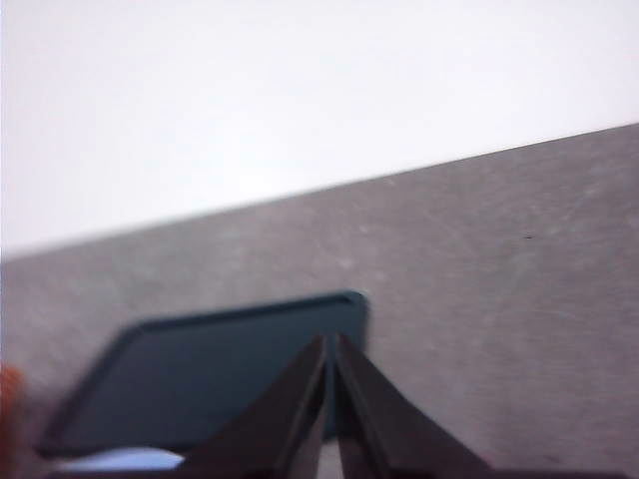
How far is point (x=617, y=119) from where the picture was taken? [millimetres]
667 millimeters

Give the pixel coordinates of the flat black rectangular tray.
(x=200, y=379)

